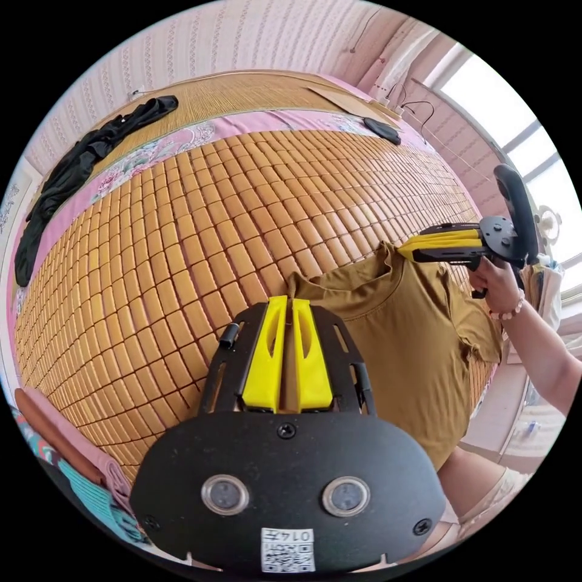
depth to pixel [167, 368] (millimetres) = 159
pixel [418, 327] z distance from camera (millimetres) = 238
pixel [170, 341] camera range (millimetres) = 166
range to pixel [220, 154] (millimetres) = 231
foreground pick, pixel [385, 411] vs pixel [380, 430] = pixel [380, 430]
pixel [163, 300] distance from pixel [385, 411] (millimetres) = 337
